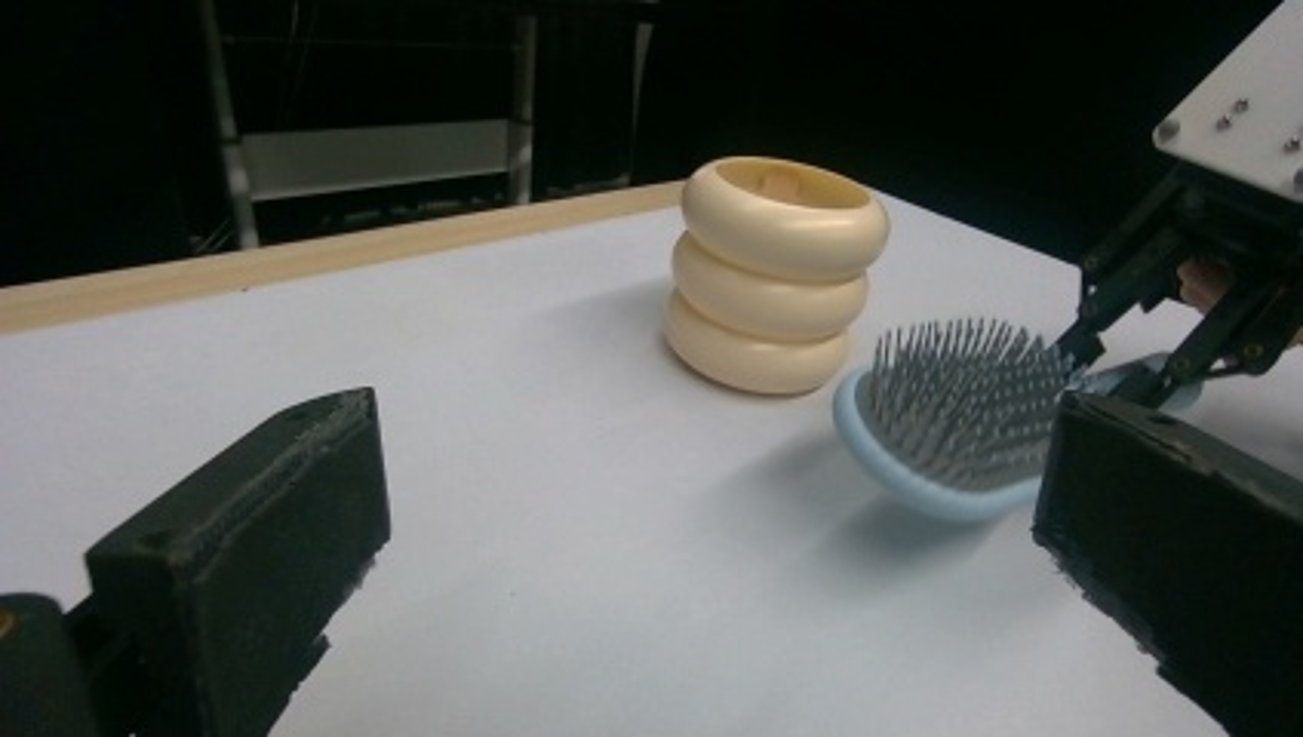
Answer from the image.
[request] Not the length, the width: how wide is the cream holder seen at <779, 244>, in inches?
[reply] Around 3.7 in across.
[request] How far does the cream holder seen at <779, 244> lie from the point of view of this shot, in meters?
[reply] Maybe 0.295 m.
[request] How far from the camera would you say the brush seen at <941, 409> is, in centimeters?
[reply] It's roughly 23.1 cm from the lens.
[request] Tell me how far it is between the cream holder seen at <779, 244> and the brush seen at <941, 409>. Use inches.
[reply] My estimate is 4.1 in.
